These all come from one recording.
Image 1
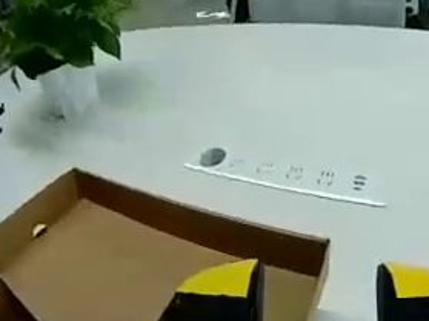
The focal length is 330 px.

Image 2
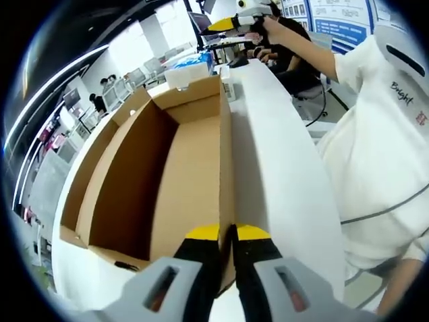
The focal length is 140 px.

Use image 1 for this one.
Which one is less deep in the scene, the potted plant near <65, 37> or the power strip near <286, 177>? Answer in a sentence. The power strip is nearer.
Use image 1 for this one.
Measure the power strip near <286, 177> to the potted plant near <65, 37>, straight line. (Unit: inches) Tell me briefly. About 21.1 inches.
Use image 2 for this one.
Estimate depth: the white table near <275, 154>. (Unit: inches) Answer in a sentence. It's roughly 7.9 inches from the lens.
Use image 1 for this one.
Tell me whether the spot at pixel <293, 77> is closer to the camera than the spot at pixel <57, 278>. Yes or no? no
